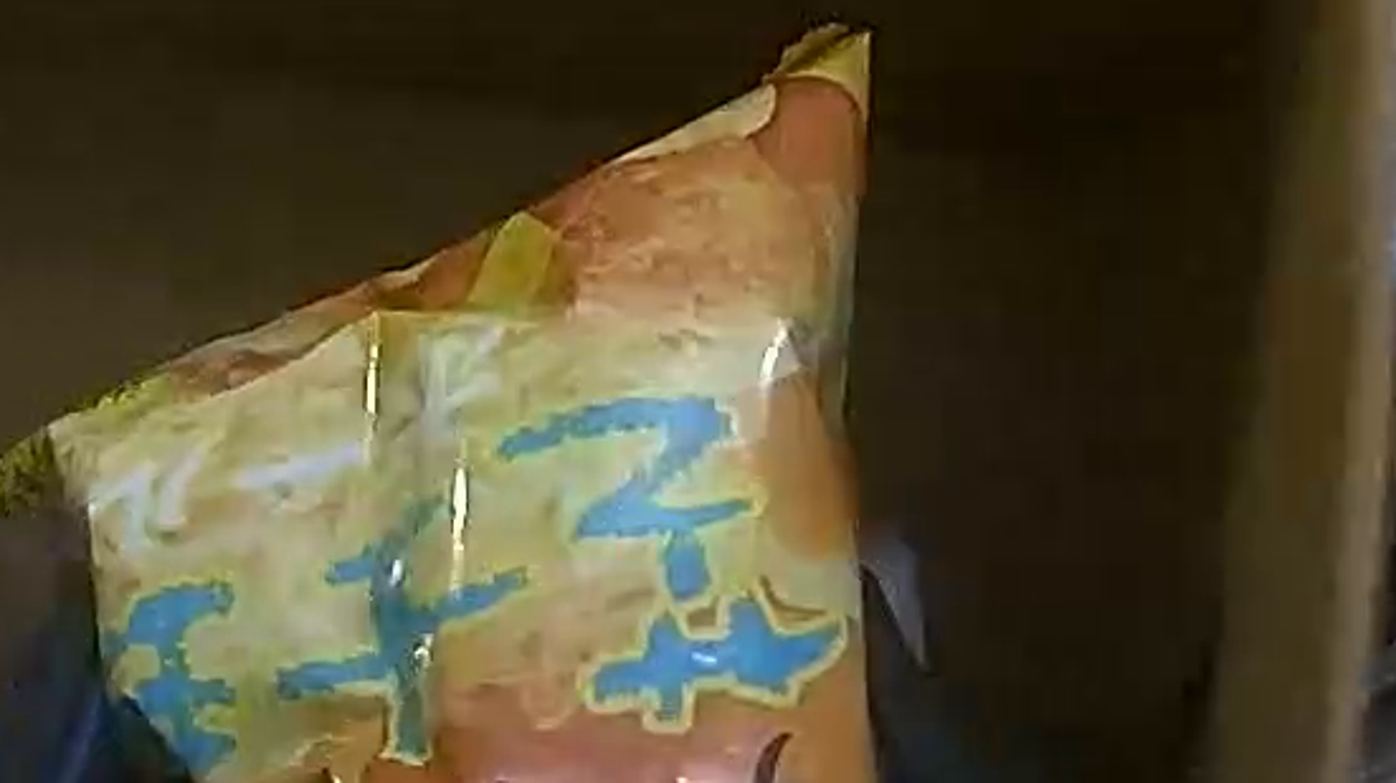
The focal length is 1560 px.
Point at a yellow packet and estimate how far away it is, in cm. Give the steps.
Location: (472, 563)
Edges: (109, 670), (859, 636)
Apparent size = √((859 - 109)² + (670 - 636)²) = 751 px
Actual size ≈ 4.7 cm
Depth = focal length × actual size / apparent size = 1560 × 4.7 / 751 = 9.8 cm
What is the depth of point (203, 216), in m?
0.224
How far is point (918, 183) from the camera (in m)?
0.201
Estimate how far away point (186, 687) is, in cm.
9.4
